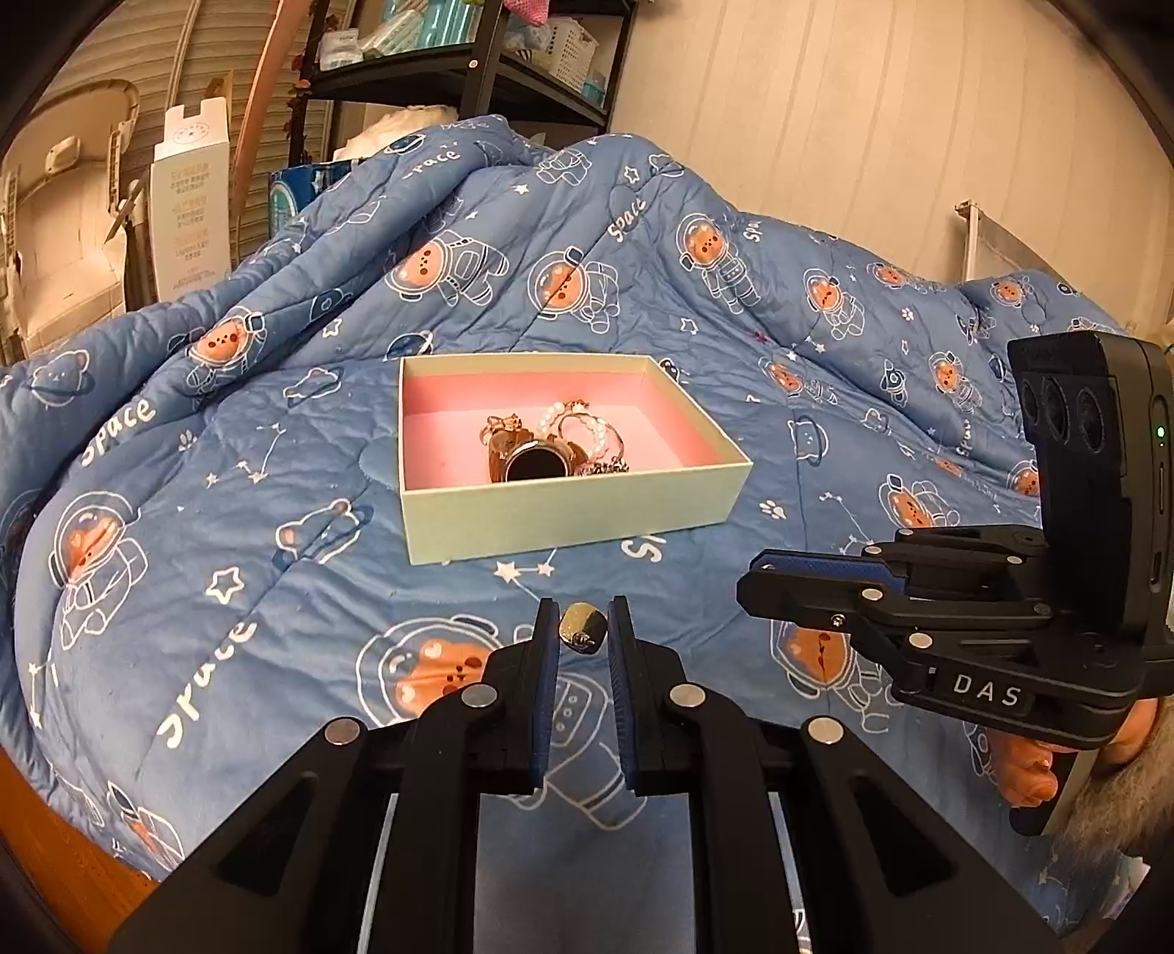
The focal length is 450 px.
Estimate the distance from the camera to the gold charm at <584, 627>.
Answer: roughly 12.1 centimeters
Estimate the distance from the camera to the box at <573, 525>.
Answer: roughly 23.9 centimeters
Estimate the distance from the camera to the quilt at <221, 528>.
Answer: roughly 19.0 centimeters
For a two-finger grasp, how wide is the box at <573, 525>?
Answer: roughly 21.6 centimeters
